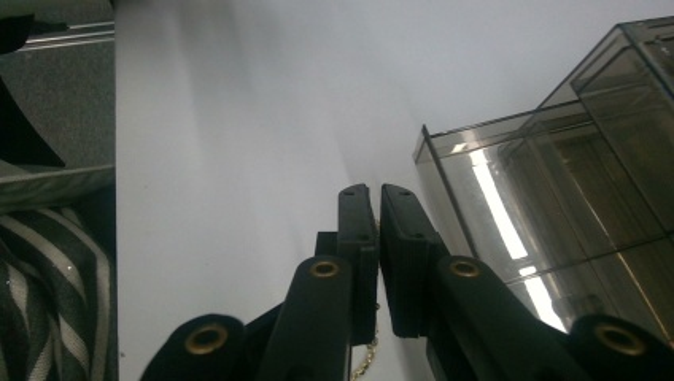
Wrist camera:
1. Is the spot at pixel (294, 254) at a shallower depth than the spot at pixel (118, 57)? Yes or no?
yes
2. farther from camera: the spot at pixel (169, 143) or the spot at pixel (278, 27)? Use a full sentence.
Between the spot at pixel (169, 143) and the spot at pixel (278, 27), the greater distance from the camera belongs to the spot at pixel (278, 27).
3. Who's closer to the camera, the spot at pixel (350, 248) or the spot at pixel (237, 59)? Use a full sentence.
Between the spot at pixel (350, 248) and the spot at pixel (237, 59), the one that comes first in depth is the spot at pixel (350, 248).
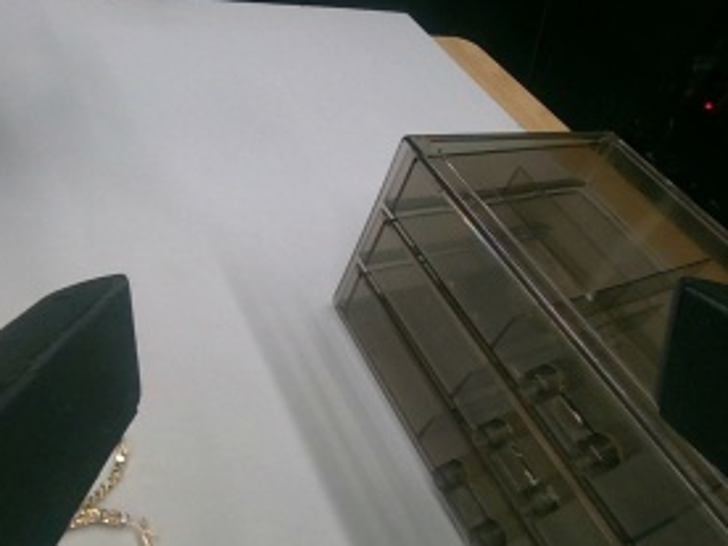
4. Is the spot at pixel (75, 133) at a shallower depth than the spot at pixel (523, 336)? Yes or no?
no
5. farther from camera: the spot at pixel (726, 27) or the spot at pixel (465, 423)? Use a full sentence.
Between the spot at pixel (726, 27) and the spot at pixel (465, 423), the greater distance from the camera belongs to the spot at pixel (726, 27).
